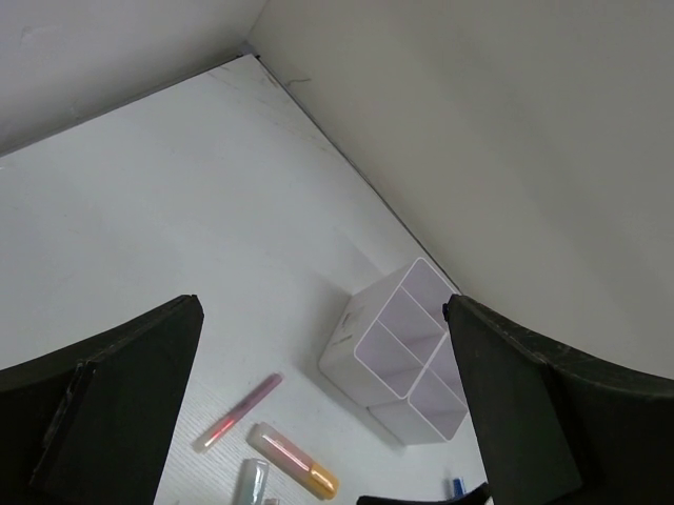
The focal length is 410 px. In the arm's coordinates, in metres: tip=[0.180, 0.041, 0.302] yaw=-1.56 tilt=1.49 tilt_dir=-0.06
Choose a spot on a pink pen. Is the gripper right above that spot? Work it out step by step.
Pink pen: pixel (206, 441)
Spot straight below the gripper: (100, 428)
Error right in the picture ≈ 0.095 m
Error up in the picture ≈ 0.000 m
Picture right, in the arm's axes = (cos(yaw), sin(yaw)) = (cos(-1.56), sin(-1.56)) = (0.011, -1.000)
Picture up, in the arm's axes = (-sin(yaw), cos(yaw)) = (1.000, 0.011)
Move = error right × picture right + error up × picture up = 0.095 × (0.011, -1.000) + 0.000 × (1.000, 0.011) = (0.001, -0.095) m
Target = tip + move = (0.180, 0.041) + (0.001, -0.095) = (0.181, -0.054) m
Length of the move = √(0.001² + (-0.095)²) = 0.095 m
Lined up (within 0.02 m)? 0.095 ≥ 0.02, so no
